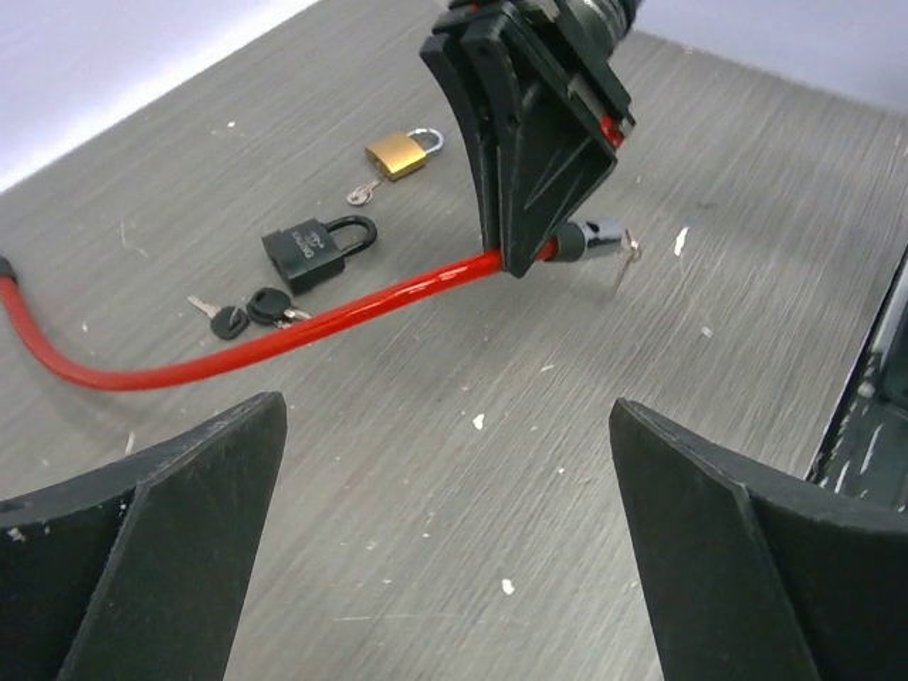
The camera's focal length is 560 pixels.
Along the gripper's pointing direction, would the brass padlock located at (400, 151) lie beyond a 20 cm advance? yep
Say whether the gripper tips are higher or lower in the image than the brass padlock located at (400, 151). lower
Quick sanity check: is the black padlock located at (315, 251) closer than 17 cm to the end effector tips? nope
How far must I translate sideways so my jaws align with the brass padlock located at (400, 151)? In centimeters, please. left 4.9 cm
